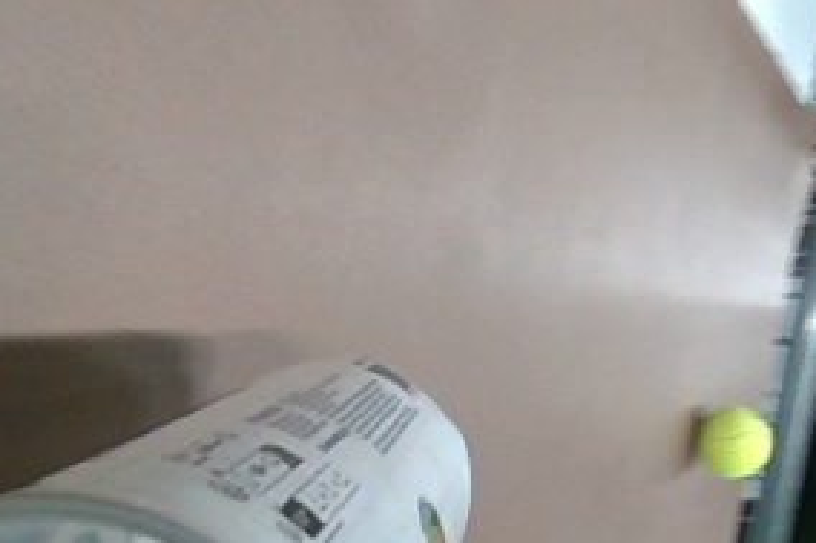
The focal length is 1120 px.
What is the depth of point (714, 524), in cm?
124.0
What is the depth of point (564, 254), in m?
0.617
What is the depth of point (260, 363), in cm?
36.5
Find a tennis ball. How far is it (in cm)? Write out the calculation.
Position in the image: (734, 435)
Endpoints: (699, 442), (771, 442)
Apparent size = 771 - 699 = 72 px
Physical size ≈ 6.6 cm
Depth = focal length · physical size / apparent size = 1120 · 6.6 / 72 = 102.7 cm
